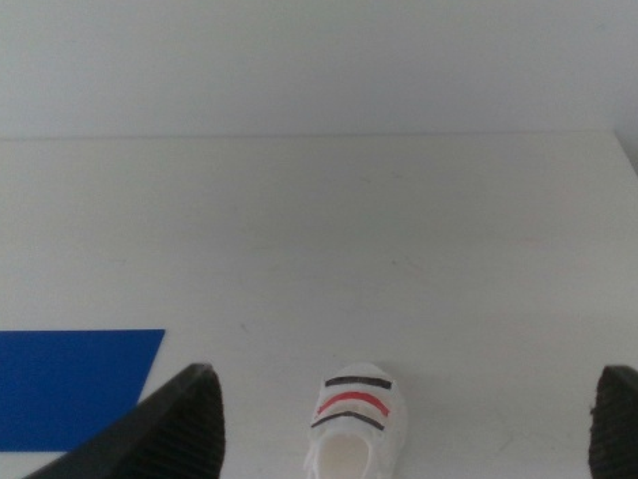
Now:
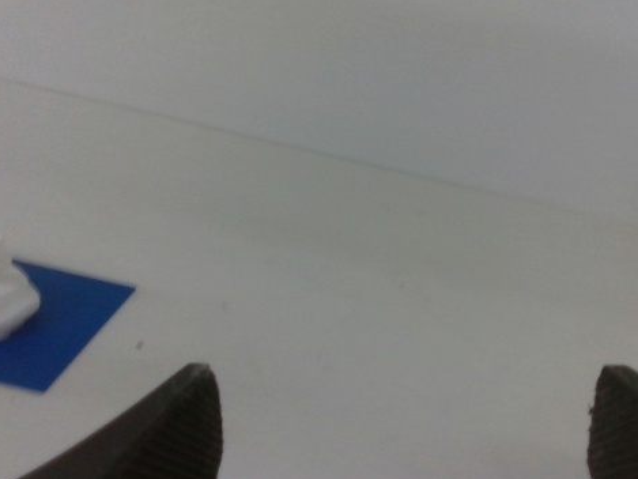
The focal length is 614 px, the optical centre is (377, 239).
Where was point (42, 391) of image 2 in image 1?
hidden
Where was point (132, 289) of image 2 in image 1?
[162, 331]
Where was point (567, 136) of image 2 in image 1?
[522, 65]
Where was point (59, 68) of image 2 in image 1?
[32, 118]
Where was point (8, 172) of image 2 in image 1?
[23, 243]
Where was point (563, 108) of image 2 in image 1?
[512, 39]
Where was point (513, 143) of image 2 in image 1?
[472, 84]
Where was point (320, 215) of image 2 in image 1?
[308, 207]
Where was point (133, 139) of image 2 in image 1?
[121, 174]
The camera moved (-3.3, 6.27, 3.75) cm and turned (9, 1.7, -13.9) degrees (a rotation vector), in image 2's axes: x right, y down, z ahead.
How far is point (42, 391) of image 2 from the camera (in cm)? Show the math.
Match in image 1: hidden, so can't triangulate
Depth ≈ 31.2 cm
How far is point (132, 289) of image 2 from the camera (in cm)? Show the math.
Match in image 1: (162, 331)
Lens distortion: small
With the camera's turn undone = (162, 331) rotated by (-9, -1.7, 13.9) degrees = (106, 374)
Disparity in y = 374 − 289 = 85 px
Pixels from centre = 374 − 239 = 135 px
Depth = (focal length × move down − pixels from centre × move ahead) ÷ disparity = (614 × 6.27 − 135 × 3.75) ÷ 85 = (3849.78 − 506.25) ÷ 85 = 3343.53 ÷ 85 = 39.3 cm
